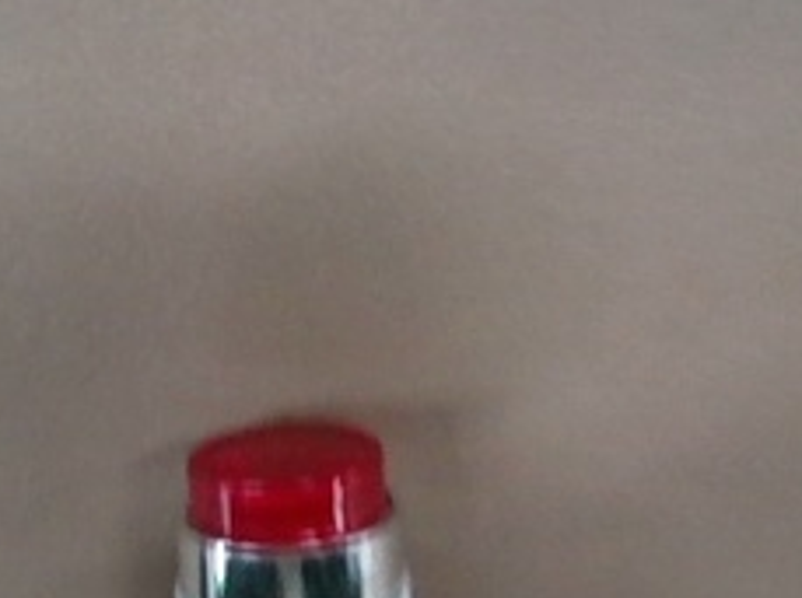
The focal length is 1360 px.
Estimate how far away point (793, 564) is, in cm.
17.6
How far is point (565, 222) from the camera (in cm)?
16.4
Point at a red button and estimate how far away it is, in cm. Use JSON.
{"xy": [288, 480], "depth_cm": 14.8}
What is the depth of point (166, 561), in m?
0.173
